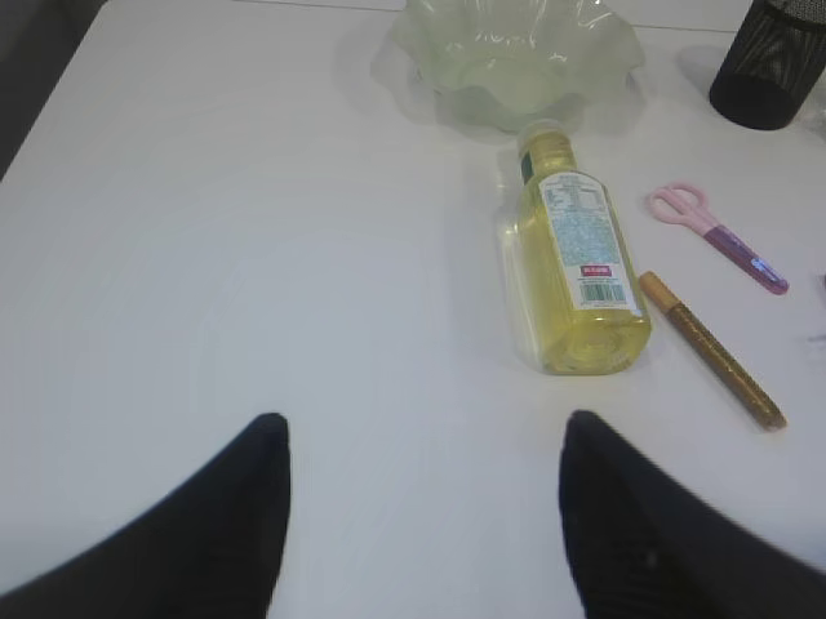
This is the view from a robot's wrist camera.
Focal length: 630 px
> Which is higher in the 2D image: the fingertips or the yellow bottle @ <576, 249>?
the yellow bottle @ <576, 249>
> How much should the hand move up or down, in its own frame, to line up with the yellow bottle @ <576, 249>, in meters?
down: 0.047
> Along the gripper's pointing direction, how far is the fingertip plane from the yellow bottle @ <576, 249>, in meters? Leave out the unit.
0.278
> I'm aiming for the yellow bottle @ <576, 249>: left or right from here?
right
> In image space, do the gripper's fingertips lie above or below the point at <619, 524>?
above
